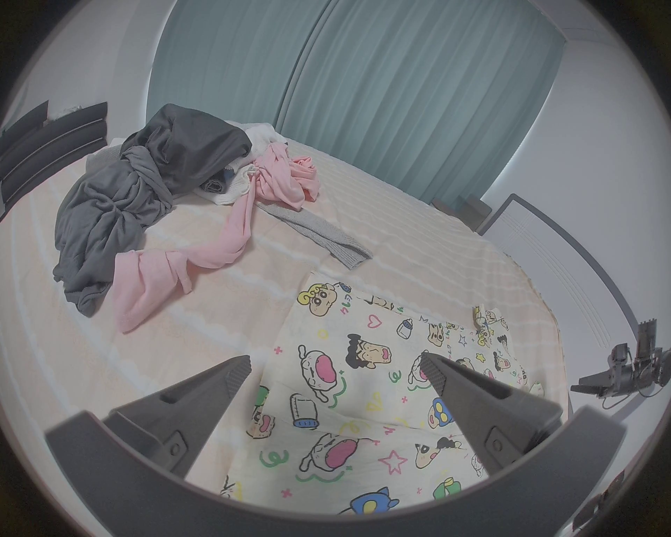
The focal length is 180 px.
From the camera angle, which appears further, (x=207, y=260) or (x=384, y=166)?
(x=384, y=166)

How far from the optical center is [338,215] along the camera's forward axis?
425 mm

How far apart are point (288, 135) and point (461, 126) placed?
1.269 meters

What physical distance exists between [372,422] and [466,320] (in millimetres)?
327

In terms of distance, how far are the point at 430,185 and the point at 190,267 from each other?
1.632 metres

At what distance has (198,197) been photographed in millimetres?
273

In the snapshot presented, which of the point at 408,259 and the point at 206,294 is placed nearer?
the point at 206,294

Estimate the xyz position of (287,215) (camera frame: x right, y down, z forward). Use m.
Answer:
(-0.085, -0.096, 0.319)

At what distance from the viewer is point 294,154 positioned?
2.285ft

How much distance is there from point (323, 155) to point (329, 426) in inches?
42.28

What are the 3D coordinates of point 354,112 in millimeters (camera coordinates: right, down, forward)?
(137, -1062, 986)

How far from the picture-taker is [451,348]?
0.258 metres

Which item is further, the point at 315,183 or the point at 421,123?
the point at 421,123

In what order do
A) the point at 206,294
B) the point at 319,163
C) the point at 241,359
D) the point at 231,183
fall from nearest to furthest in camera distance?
the point at 241,359
the point at 206,294
the point at 231,183
the point at 319,163

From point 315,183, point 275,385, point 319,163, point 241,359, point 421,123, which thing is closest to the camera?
point 241,359

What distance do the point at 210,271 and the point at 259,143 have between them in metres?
0.297

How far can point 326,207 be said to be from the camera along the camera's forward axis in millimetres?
427

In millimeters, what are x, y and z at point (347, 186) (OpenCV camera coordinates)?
(49, -307, 639)

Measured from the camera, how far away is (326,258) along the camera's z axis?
0.971ft

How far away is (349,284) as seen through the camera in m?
0.270

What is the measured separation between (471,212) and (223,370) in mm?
1689

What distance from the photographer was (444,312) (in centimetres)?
32.4

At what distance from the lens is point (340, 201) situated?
497 millimetres
